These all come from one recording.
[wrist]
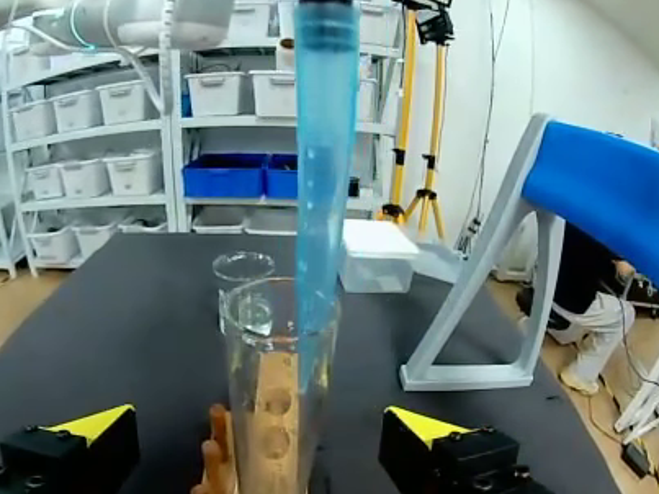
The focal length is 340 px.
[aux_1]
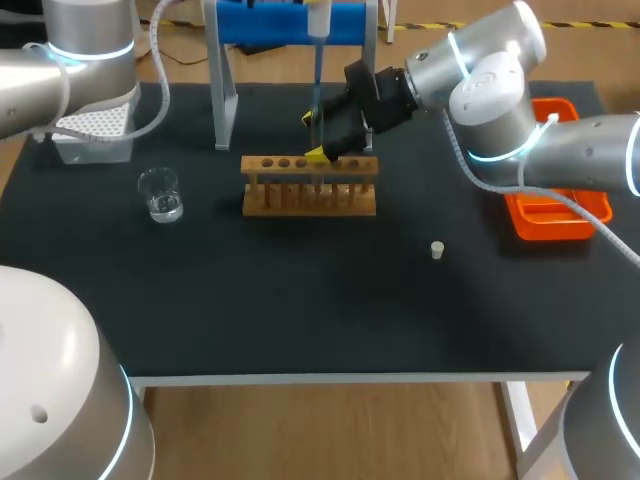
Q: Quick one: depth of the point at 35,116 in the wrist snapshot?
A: 1.39 metres
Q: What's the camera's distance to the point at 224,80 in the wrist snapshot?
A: 1.53 metres
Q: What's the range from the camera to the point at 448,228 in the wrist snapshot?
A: 2.50 metres
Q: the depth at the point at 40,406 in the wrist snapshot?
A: 0.21 metres
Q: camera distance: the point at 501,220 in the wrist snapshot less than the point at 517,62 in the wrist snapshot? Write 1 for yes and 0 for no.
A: 1
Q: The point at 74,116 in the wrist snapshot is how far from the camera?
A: 1.48 metres
